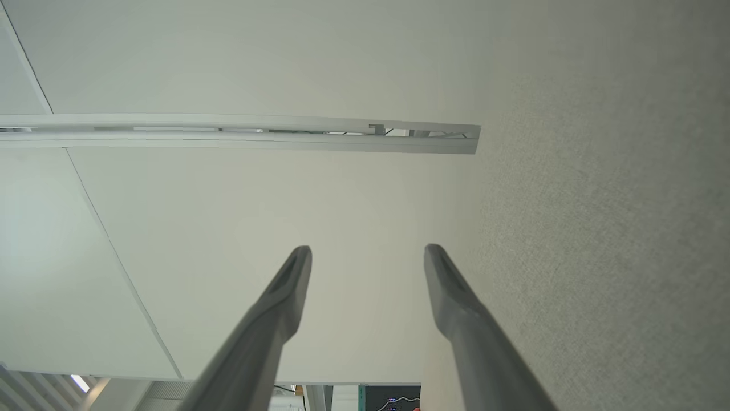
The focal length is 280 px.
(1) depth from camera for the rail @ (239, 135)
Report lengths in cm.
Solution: 66.3 centimetres
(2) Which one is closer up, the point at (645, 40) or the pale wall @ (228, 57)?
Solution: The point at (645, 40)
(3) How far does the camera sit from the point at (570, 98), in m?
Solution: 0.169 metres
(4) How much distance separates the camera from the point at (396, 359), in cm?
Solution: 102.1 centimetres
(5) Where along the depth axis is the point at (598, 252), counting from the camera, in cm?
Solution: 14.6 centimetres
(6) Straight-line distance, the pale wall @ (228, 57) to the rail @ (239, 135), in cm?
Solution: 16.1 centimetres
